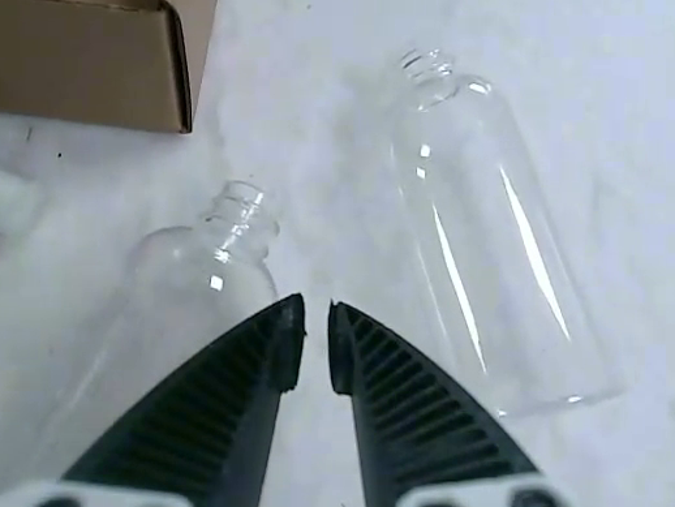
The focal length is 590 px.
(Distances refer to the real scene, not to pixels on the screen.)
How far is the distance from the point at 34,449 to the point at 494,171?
0.522ft

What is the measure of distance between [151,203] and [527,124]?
5.13 inches

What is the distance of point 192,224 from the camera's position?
176 millimetres

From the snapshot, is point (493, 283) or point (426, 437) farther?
point (493, 283)

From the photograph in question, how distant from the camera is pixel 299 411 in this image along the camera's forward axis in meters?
0.160

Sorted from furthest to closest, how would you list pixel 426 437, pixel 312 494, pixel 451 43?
pixel 451 43, pixel 312 494, pixel 426 437

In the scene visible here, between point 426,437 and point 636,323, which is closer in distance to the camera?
point 426,437

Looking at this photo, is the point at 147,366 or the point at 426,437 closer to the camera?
the point at 426,437

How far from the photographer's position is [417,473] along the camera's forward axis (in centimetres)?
8.6

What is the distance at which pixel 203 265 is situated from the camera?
0.172m

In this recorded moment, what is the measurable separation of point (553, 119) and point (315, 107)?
86 mm

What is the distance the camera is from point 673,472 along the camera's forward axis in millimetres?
172

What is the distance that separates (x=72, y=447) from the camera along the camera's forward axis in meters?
0.150

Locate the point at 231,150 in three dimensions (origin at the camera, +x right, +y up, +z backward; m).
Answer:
(-0.034, 0.033, -0.187)

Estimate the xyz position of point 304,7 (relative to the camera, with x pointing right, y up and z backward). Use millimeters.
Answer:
(-12, 88, -209)

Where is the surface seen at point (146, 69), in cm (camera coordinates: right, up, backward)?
(-5.0, 4.8, -15.5)

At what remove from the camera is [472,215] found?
0.193 meters

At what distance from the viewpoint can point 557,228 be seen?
7.72 inches

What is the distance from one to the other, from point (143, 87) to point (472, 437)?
12.7cm

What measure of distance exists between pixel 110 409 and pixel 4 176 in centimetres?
7.2

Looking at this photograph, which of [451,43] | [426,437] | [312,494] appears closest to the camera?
[426,437]

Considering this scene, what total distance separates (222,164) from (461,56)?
9.7cm

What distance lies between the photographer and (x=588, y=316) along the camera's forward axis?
0.186 metres
